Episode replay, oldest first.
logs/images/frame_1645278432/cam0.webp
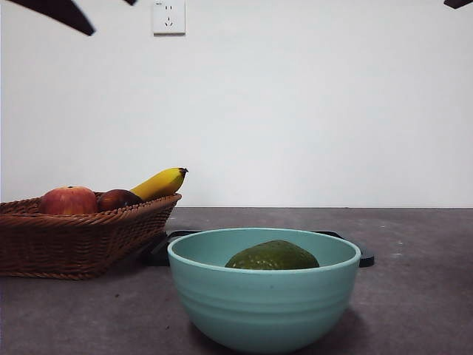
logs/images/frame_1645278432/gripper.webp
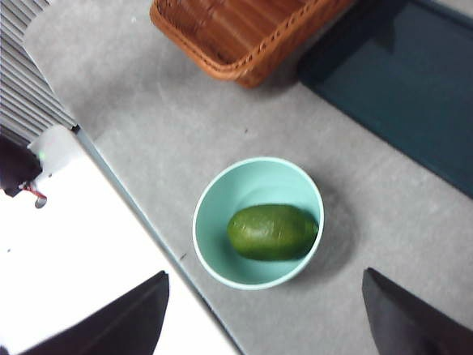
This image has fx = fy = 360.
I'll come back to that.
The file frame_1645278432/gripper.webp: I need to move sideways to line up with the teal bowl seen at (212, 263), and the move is 47 mm to the left.
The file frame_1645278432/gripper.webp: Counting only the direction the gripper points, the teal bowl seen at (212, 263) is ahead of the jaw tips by 172 mm.
